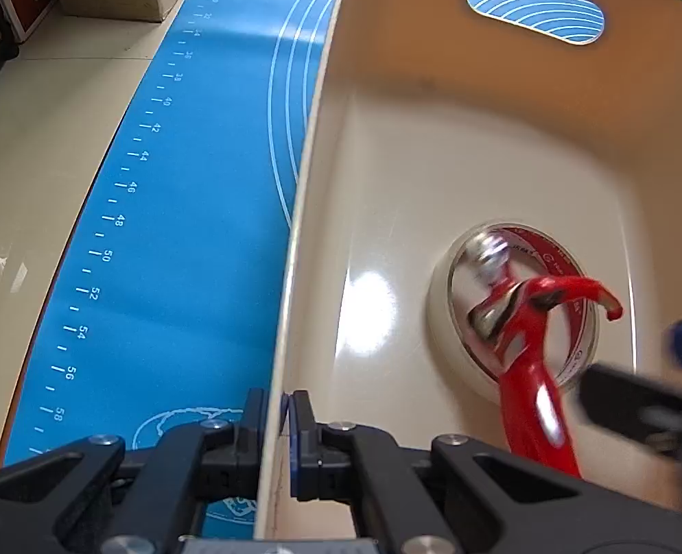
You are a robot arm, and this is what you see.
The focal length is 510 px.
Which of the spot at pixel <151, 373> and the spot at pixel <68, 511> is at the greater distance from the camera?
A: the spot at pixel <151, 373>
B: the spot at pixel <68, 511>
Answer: A
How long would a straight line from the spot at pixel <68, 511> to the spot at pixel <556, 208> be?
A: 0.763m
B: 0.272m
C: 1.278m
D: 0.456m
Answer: B
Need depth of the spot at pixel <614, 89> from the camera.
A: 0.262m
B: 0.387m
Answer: A
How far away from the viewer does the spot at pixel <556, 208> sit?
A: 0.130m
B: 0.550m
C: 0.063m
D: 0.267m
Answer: D
